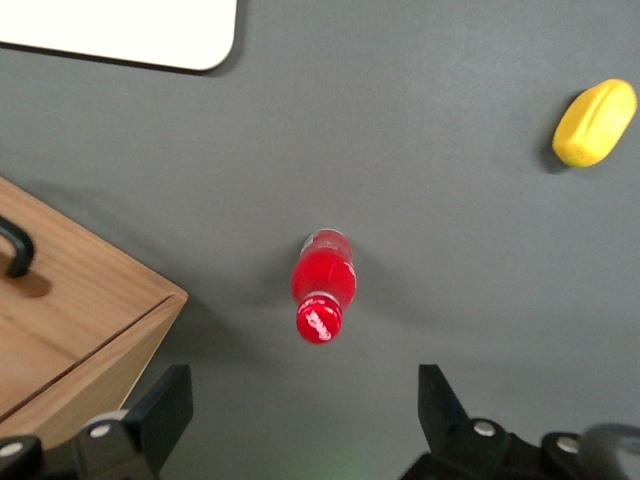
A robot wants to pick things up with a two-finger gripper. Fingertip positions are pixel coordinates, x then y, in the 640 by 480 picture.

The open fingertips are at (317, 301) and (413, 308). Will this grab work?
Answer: No

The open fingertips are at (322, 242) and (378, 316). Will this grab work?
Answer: No

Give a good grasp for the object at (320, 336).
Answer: [[281, 304], [355, 308]]

